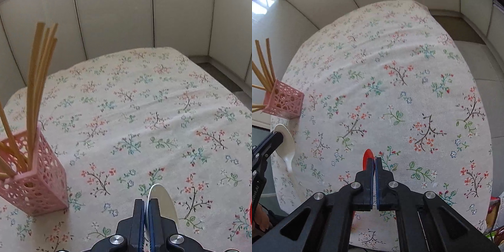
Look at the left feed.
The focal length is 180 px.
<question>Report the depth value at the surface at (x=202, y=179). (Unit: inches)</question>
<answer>Around 9.3 inches.</answer>
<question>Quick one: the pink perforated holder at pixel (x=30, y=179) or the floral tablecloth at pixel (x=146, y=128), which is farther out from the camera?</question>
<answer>The floral tablecloth is the farther one.</answer>
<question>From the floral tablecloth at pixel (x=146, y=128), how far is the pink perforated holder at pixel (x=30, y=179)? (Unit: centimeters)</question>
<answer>21.8 centimeters</answer>
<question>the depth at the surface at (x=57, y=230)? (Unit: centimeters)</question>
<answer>Close to 20.6 centimeters.</answer>
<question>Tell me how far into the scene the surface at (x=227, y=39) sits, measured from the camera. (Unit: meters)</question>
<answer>The depth is 0.880 meters.</answer>
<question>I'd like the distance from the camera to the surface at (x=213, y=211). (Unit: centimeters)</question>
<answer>The surface at (x=213, y=211) sits about 19.9 centimeters away.</answer>
